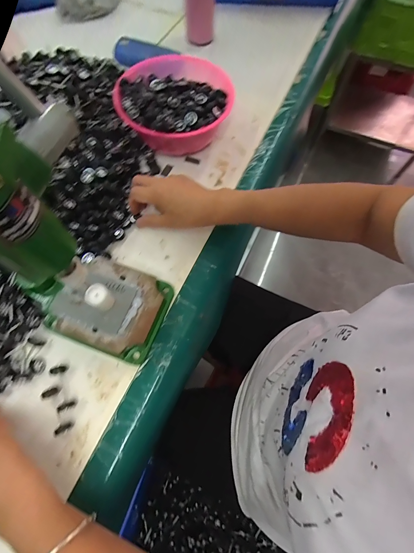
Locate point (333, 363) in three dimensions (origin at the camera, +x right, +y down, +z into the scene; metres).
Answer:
(0.122, 0.084, 0.269)

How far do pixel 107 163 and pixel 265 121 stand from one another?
39.96 inches

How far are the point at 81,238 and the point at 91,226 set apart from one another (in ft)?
0.075

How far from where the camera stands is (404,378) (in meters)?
0.203

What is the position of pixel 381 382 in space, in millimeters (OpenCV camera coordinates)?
(135, 81, 215)

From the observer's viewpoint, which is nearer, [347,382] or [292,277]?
[347,382]

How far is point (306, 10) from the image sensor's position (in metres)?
0.699

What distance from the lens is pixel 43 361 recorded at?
1.175 feet

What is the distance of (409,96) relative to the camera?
1.654 meters

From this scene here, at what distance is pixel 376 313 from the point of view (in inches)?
10.52

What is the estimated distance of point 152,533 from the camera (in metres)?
0.802

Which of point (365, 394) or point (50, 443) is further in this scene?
point (50, 443)

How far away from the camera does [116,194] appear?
16.89 inches

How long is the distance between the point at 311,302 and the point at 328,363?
1.115 metres

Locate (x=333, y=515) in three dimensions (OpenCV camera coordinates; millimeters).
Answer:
(90, 171, 201)

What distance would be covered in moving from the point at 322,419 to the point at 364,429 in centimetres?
4.2

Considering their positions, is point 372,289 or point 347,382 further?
point 372,289

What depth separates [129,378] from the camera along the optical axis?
356 mm

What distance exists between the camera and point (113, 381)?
35.4 cm

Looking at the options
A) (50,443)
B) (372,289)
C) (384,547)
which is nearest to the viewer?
(384,547)

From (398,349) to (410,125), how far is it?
1873 mm

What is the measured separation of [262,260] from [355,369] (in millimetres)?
1052

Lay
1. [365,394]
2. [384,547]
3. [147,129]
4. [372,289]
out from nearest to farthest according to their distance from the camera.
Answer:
[384,547]
[365,394]
[147,129]
[372,289]
